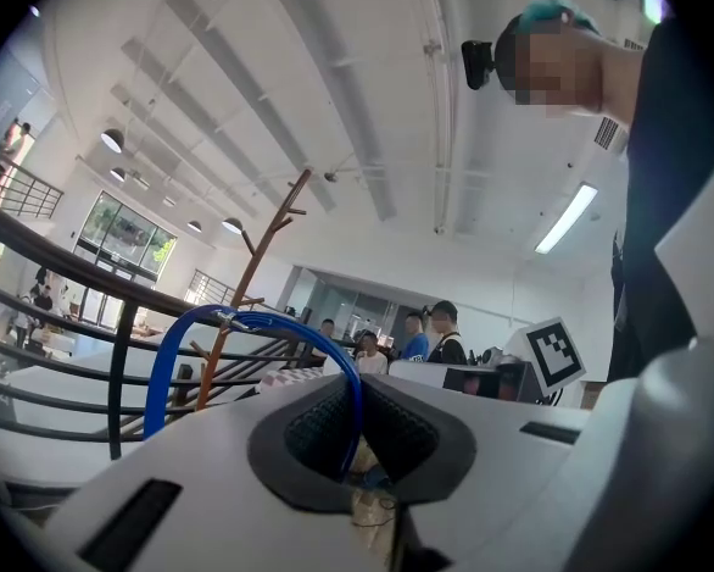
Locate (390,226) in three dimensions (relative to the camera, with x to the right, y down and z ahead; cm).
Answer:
(69.0, -123.0, 363.4)

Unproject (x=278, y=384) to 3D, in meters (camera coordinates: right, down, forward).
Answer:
(-0.504, 0.639, 1.049)

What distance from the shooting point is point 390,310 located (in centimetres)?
477.9

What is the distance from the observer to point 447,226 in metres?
2.948

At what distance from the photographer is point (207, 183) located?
380.0 cm

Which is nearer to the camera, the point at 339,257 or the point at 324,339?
the point at 324,339

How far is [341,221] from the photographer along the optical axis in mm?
4112

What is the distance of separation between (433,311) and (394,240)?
235.8 centimetres

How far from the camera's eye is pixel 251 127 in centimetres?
238.5

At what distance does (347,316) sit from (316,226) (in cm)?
255.7

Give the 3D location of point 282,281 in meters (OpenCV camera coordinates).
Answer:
(-1.825, -0.116, 4.282)

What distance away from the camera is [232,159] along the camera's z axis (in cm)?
300.8

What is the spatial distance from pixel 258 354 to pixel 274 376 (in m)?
2.036

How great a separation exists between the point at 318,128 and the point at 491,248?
349.7cm

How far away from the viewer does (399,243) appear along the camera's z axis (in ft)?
11.292

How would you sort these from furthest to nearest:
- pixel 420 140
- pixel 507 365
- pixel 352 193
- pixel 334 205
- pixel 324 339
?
1. pixel 334 205
2. pixel 352 193
3. pixel 420 140
4. pixel 507 365
5. pixel 324 339

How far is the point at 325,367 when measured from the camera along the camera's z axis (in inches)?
60.39

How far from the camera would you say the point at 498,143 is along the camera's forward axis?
139.4cm

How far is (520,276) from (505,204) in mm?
1258

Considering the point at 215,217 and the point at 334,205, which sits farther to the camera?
the point at 215,217

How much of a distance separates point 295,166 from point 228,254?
3.720 metres

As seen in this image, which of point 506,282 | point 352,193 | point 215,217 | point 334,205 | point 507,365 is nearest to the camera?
point 507,365

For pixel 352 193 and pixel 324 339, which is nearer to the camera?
pixel 324 339
